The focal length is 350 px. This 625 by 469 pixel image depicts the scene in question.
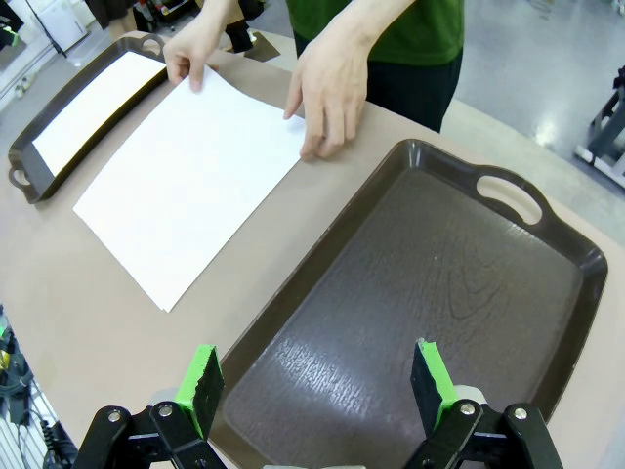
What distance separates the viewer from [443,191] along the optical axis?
14.88 inches

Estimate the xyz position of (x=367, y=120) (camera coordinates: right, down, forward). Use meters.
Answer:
(0.071, -0.165, 0.444)

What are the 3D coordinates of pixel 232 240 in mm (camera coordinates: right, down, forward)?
(-93, -5, 396)

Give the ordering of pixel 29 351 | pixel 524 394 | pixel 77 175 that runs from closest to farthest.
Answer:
pixel 524 394 → pixel 29 351 → pixel 77 175

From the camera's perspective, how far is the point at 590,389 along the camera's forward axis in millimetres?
267

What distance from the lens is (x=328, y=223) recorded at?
0.39m

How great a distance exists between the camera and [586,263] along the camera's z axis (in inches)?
12.18

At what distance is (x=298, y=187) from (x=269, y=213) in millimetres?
47

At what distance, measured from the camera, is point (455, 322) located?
1.039 feet

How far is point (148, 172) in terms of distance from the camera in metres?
0.47

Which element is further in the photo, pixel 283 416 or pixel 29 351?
pixel 29 351

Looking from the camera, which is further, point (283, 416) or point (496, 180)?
point (496, 180)

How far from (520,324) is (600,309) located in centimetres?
11.7

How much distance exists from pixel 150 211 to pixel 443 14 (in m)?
0.52

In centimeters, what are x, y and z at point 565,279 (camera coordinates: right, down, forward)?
(27.3, 3.8, 31.3)

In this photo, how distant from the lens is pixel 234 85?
1.699 feet

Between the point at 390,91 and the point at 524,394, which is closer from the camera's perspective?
the point at 524,394

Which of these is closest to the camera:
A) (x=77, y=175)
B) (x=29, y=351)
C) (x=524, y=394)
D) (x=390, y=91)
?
(x=524, y=394)

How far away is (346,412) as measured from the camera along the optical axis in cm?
29.7

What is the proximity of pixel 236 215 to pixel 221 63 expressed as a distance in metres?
0.33

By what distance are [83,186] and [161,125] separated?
164 mm

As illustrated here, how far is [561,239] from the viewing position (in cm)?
32.2

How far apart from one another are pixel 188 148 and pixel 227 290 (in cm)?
23.0
